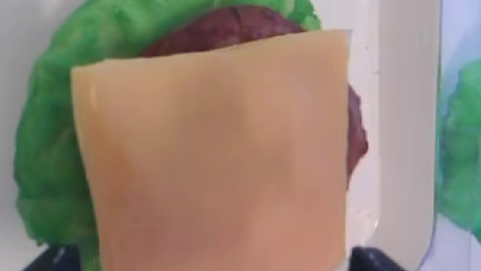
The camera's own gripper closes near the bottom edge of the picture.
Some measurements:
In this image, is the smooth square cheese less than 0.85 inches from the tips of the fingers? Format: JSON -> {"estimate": false}
